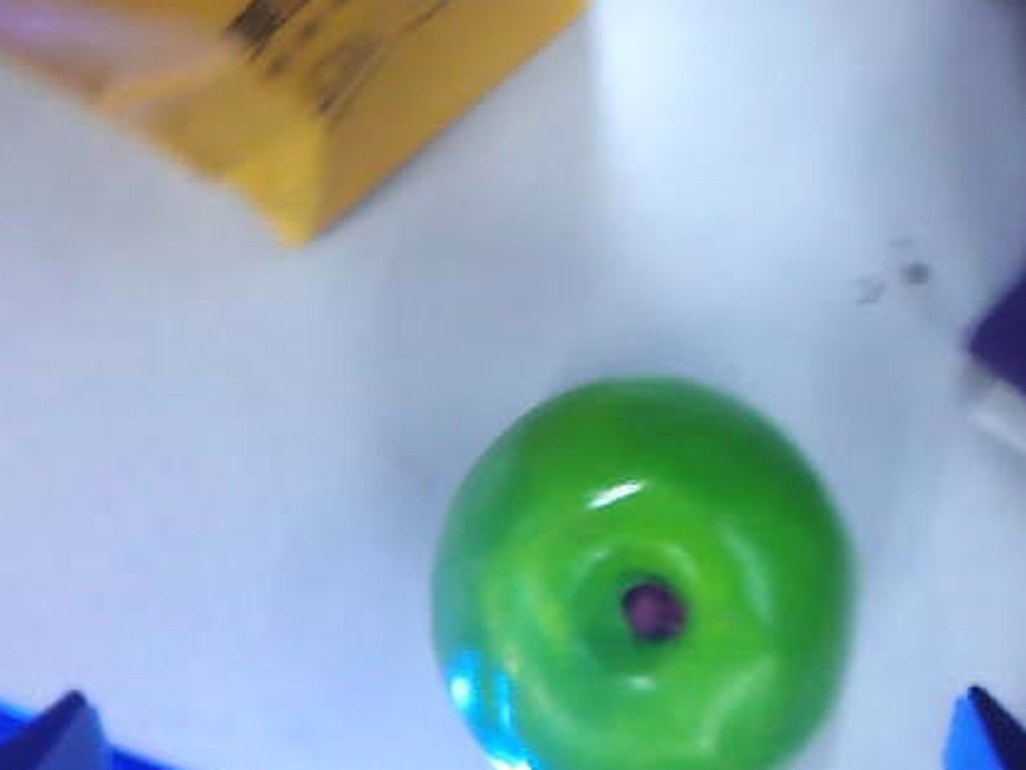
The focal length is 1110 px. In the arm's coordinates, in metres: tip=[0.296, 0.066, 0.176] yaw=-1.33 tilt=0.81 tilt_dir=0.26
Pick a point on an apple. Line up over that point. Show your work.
Apple: pixel (647, 603)
Going straight down, the gripper lands at: (592, 641)
Gap right in the picture ≈ 0.009 m
Gap up in the picture ≈ 0.006 m
Picture right, in the arm's axes = (cos(yaw), sin(yaw)) = (cos(-1.33), sin(-1.33)) = (0.238, -0.971)
Picture up, in the arm's axes = (-sin(yaw), cos(yaw)) = (0.971, 0.238)
Move = gap right × picture right + gap up × picture up = 0.009 × (0.238, -0.971) + 0.006 × (0.971, 0.238) = (0.008, -0.007) m
New position = tip + move = (0.296, 0.066) + (0.008, -0.007) = (0.304, 0.059) m
Length of the move = √(0.008² + (-0.007)²) = 0.011 m
Lined up already (within 0.02 m)? 0.011 < 0.02, so yes
